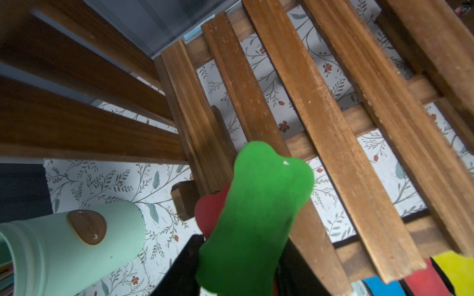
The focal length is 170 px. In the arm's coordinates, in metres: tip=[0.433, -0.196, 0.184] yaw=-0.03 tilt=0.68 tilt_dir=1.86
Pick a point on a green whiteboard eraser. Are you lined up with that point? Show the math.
Green whiteboard eraser: pixel (253, 217)
Spot straight below the gripper: (237, 241)
Offset right in the image: about 0.014 m
Offset up in the image: about 0.016 m
Image right, in the arm's axes = (cos(yaw), sin(yaw)) = (cos(-0.03), sin(-0.03)) = (1.000, -0.030)
Image up, in the arm's axes = (-sin(yaw), cos(yaw)) = (0.030, 1.000)
Move = offset right * image right + offset up * image up = 0.014 * (1.000, -0.030) + 0.016 * (0.030, 1.000) = (0.014, 0.016) m
Goal = tip + move = (0.433, -0.196) + (0.014, 0.016) = (0.447, -0.180) m
Length of the move = sqrt(0.014^2 + 0.016^2) = 0.021 m
Lined up (within 0.02 m)? 0.021 >= 0.02, so no
